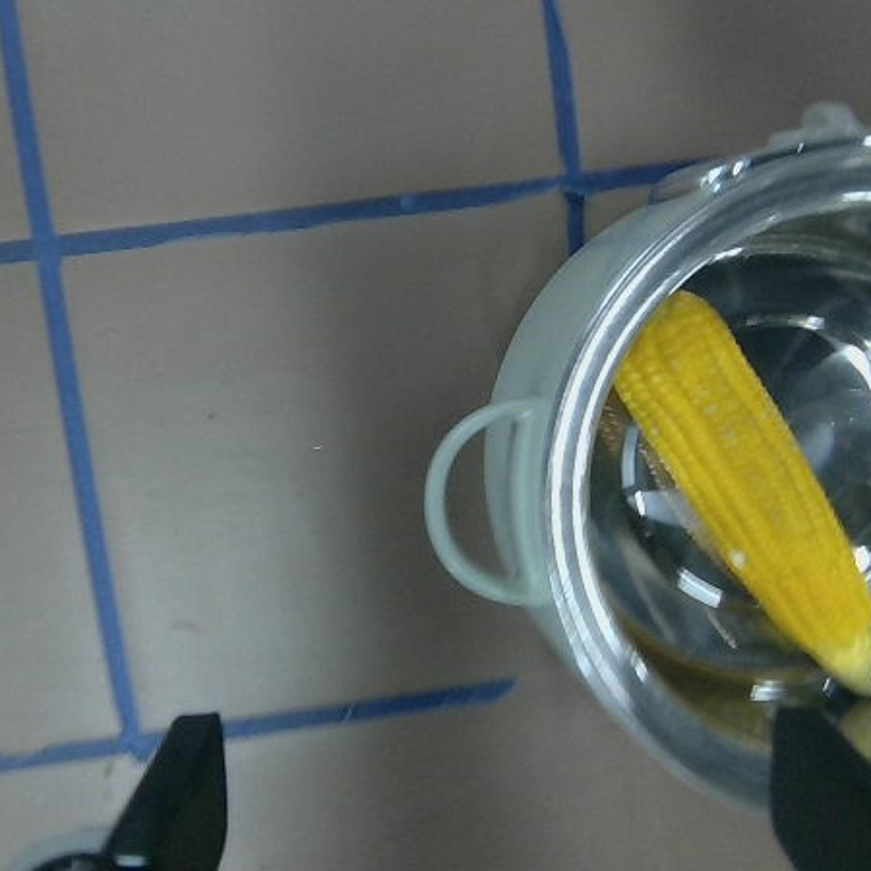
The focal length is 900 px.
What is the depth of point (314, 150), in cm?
41.3
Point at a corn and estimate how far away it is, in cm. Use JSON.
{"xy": [693, 395], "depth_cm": 33.2}
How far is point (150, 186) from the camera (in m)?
0.411
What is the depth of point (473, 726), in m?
0.438
